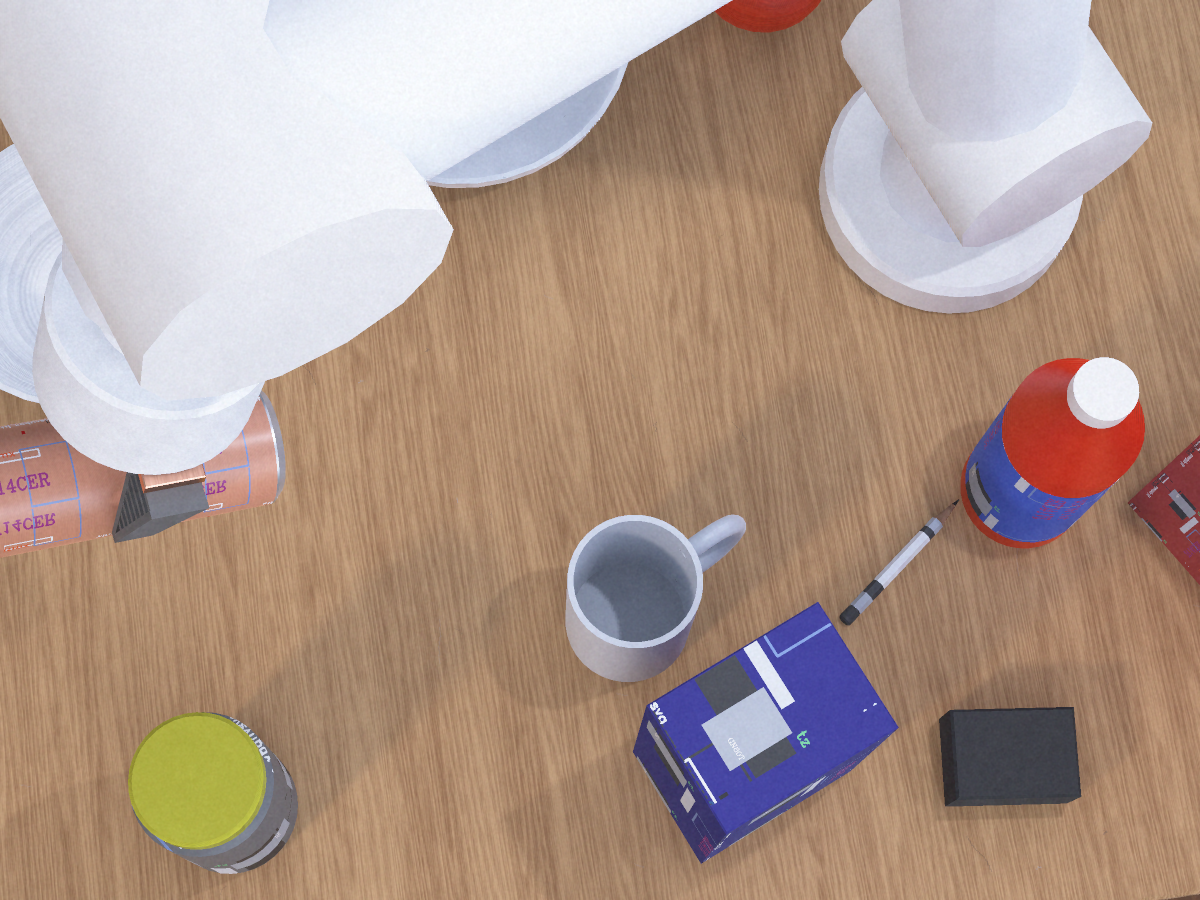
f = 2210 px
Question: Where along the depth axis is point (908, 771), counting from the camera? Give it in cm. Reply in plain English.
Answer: The z-distance from the camera to point (908, 771) is 114 cm.

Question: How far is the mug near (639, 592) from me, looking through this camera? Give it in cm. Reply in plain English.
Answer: The camera's distance to the mug near (639, 592) comes out to 116 cm.

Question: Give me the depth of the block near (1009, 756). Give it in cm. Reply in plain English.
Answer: From the viewpoint of this photo, the block near (1009, 756) is 111 cm away.

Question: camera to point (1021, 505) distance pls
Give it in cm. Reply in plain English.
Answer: Point (1021, 505) appears at a camera distance of 110 cm.

